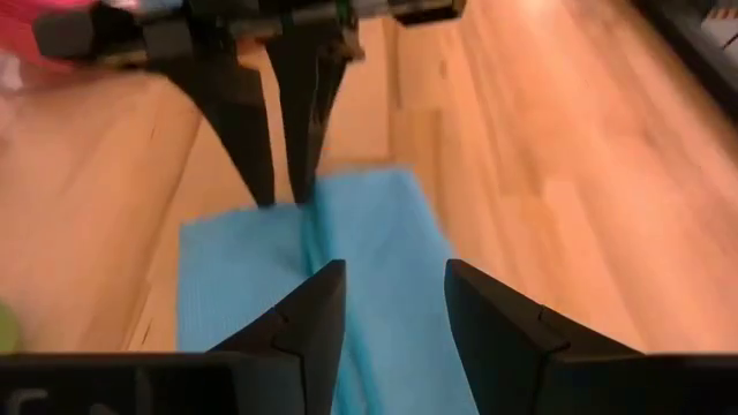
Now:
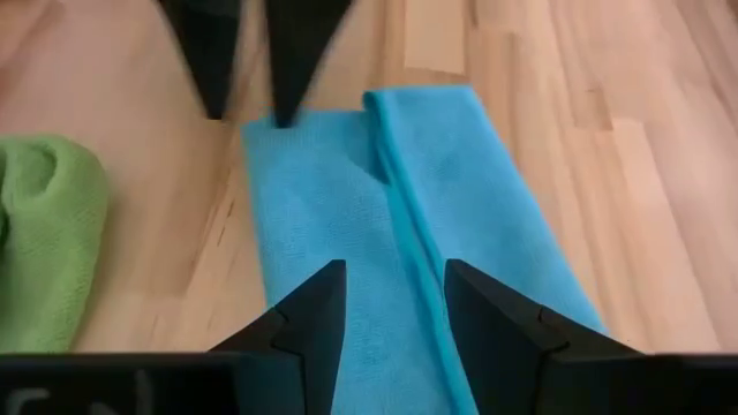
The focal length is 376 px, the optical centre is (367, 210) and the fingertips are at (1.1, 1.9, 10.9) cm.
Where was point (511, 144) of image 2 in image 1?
[439, 218]
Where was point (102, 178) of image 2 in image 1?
[12, 322]
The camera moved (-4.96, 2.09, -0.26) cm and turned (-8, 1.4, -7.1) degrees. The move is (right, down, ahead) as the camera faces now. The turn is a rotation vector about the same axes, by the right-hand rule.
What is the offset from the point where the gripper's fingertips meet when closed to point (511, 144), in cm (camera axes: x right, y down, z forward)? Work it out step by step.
Same point in image 1: (439, 218)
Lens distortion: small
Without the rotation = (439, 218) rotated by (8, -1.4, 7.1) degrees = (432, 174)
Disparity in x = 432 − 511 = -79 px
Pixels from centre = 432 − 367 = 65 px
Depth = (focal length × move right − pixels from centre × move ahead) ÷ disparity = (376 × (-4.96) − 65 × (-0.26)) ÷ (-79) = (-1864.96 − (-16.9)) ÷ (-79) = -1848.06 ÷ (-79) = 23.4 cm
Right of the camera = (x − centre x) × depth ÷ focal length = (511 − 367) × 23.4 ÷ 376 = 9.0 cm
Down from the camera = (y − centre y) × depth ÷ focal length = (144 − 210) × 23.4 ÷ 376 = -4.1 cm
From the fingertips = (right, down, depth) − fingertips = (9.0, -4.1, 23.4) − (1.1, 1.9, 10.9) = (7.9, -6.0, 12.5) cm
Between the fingers? no
